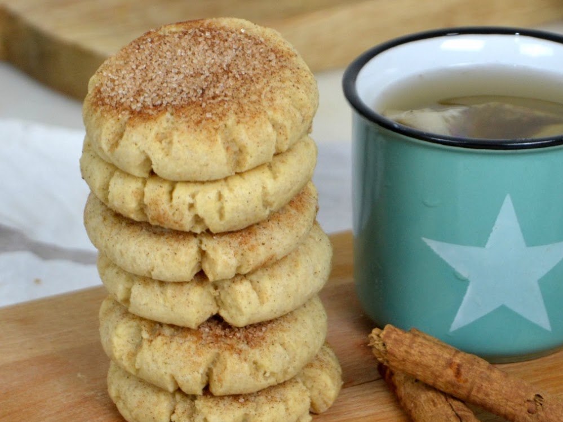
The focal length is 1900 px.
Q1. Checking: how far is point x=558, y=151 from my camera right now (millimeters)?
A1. 545 millimeters

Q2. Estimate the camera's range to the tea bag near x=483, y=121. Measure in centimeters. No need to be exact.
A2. 57 centimeters

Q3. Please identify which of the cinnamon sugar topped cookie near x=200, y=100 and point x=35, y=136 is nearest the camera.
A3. the cinnamon sugar topped cookie near x=200, y=100

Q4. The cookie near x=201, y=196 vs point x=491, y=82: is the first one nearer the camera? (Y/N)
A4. Y

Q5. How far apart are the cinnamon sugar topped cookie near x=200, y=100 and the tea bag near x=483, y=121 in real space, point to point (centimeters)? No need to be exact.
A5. 10 centimeters

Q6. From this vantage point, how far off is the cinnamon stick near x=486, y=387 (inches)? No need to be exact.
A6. 21 inches

